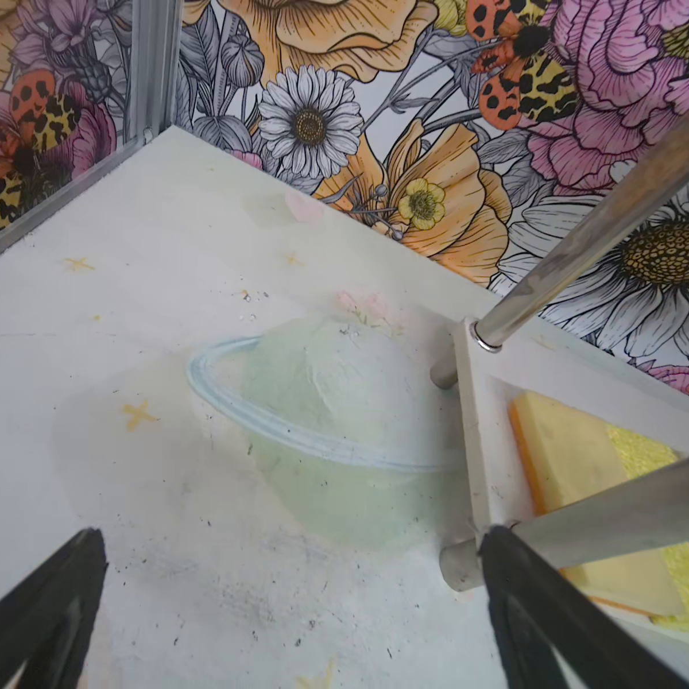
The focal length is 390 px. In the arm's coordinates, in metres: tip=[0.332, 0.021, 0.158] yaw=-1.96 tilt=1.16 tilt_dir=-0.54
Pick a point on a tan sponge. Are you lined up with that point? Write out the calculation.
Tan sponge: pixel (574, 460)
Going straight down, the gripper lands at: (204, 611)
Offset right in the picture ≈ 0.214 m
Offset up in the picture ≈ 0.073 m
Picture right, in the arm's axes = (cos(yaw), sin(yaw)) = (cos(-1.96), sin(-1.96)) = (-0.379, -0.925)
Picture up, in the arm's axes = (-sin(yaw), cos(yaw)) = (0.925, -0.379)
Move = offset right × picture right + offset up × picture up = 0.214 × (-0.379, -0.925) + 0.073 × (0.925, -0.379) = (-0.014, -0.226) m
Target = tip + move = (0.332, 0.021) + (-0.014, -0.226) = (0.318, -0.205) m
Distance to move = √((-0.014)² + (-0.226)²) = 0.226 m
Lined up (within 0.02 m)? 0.226 ≥ 0.02, so no
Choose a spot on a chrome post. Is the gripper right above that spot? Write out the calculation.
Chrome post: pixel (594, 233)
Going straight down, the gripper lands at: (204, 611)
Offset right in the picture ≈ 0.201 m
Offset up in the picture ≈ 0.182 m
Picture right, in the arm's axes = (cos(yaw), sin(yaw)) = (cos(-1.96), sin(-1.96)) = (-0.379, -0.925)
Picture up, in the arm's axes = (-sin(yaw), cos(yaw)) = (0.925, -0.379)
Move = offset right × picture right + offset up × picture up = 0.201 × (-0.379, -0.925) + 0.182 × (0.925, -0.379) = (0.092, -0.255) m
Target = tip + move = (0.332, 0.021) + (0.092, -0.255) = (0.424, -0.234) m
Distance to move = √(0.092² + (-0.255)²) = 0.271 m
Lined up (within 0.02 m)? 0.271 ≥ 0.02, so no
